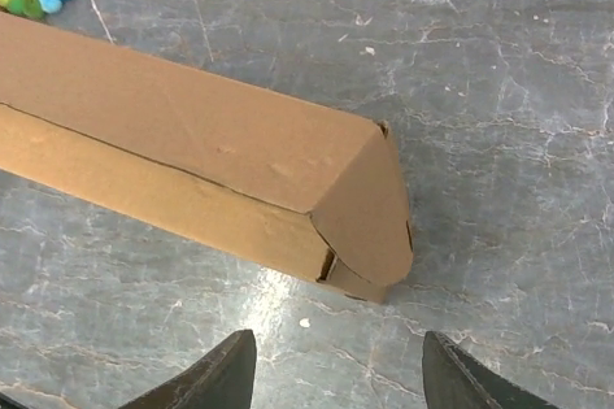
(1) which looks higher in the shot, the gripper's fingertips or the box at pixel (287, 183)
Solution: The box at pixel (287, 183)
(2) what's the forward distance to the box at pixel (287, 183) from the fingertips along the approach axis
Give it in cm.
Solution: About 3.2 cm
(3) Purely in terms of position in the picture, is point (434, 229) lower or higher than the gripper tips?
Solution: Higher
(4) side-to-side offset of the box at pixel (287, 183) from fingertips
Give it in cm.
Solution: 1.4 cm left
